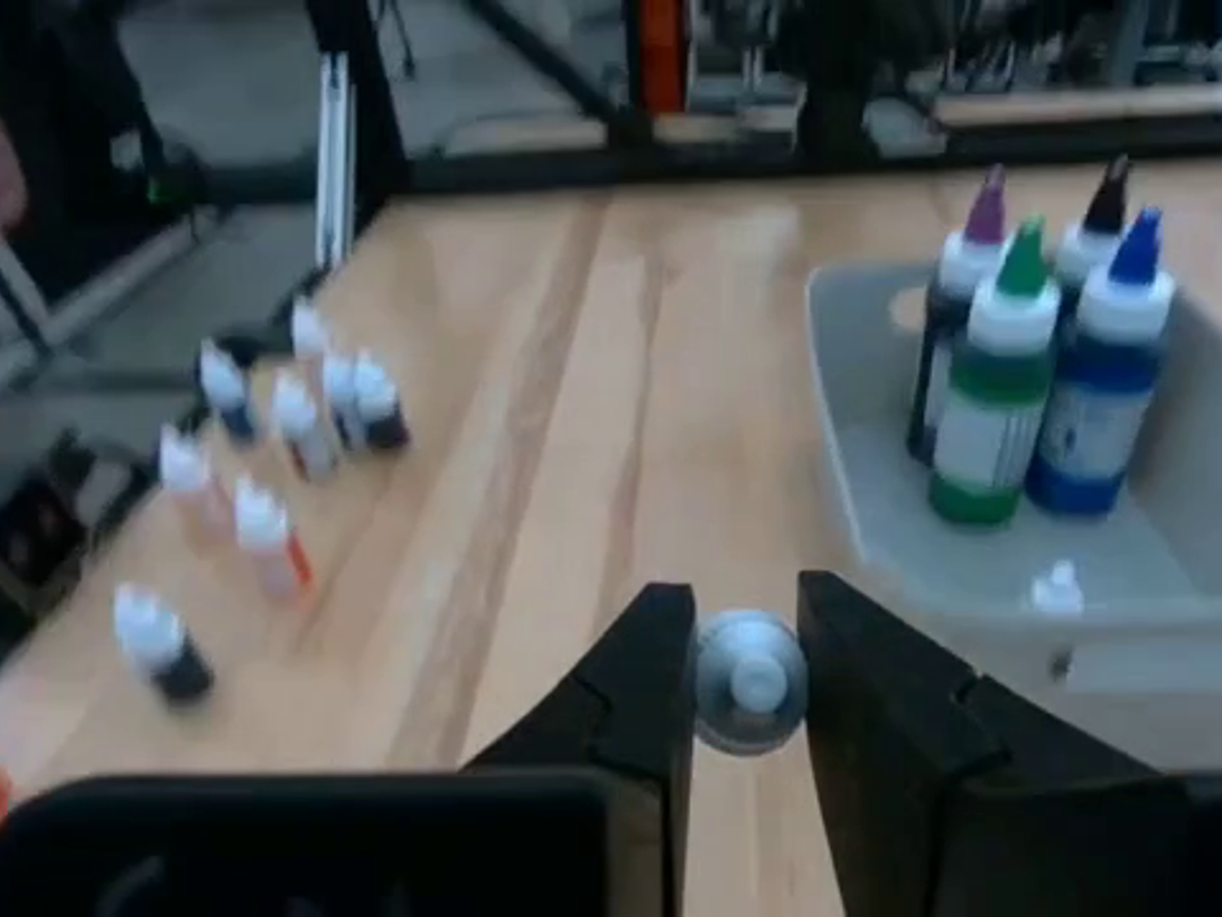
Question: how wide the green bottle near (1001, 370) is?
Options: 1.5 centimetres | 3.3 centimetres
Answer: 3.3 centimetres

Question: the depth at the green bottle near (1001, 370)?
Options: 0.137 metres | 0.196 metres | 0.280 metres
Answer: 0.280 metres

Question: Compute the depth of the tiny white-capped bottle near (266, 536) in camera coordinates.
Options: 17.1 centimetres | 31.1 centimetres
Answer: 31.1 centimetres

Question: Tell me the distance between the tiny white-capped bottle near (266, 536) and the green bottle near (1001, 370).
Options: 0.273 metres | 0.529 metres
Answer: 0.273 metres

